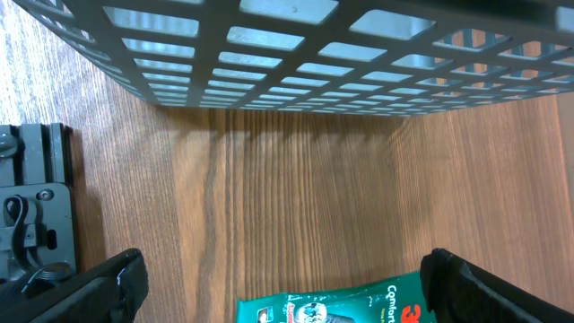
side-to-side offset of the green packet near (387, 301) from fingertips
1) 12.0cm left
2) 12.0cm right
2) 12.0cm right
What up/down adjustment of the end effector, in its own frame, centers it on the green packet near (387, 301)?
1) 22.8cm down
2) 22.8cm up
1) 22.8cm down
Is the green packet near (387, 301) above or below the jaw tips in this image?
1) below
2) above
1) below
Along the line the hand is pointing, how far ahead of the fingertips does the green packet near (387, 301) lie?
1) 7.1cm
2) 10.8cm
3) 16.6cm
3) 16.6cm
